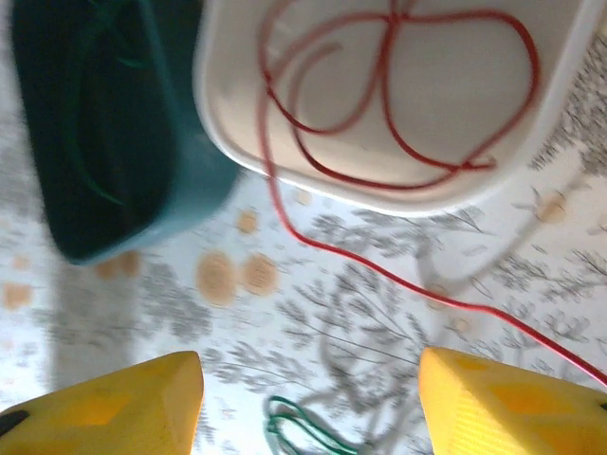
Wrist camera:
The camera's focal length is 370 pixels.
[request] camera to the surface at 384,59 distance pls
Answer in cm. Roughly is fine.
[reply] Approximately 20 centimetres.
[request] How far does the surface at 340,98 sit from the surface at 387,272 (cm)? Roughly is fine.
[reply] About 11 centimetres apart.
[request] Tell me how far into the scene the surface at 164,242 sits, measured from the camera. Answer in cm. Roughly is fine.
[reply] 31 centimetres or so.
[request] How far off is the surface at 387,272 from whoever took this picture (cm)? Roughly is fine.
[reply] The camera is 21 centimetres from the surface at 387,272.
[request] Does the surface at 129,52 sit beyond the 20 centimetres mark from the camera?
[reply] Yes.
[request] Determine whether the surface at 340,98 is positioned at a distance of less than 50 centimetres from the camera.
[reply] Yes.
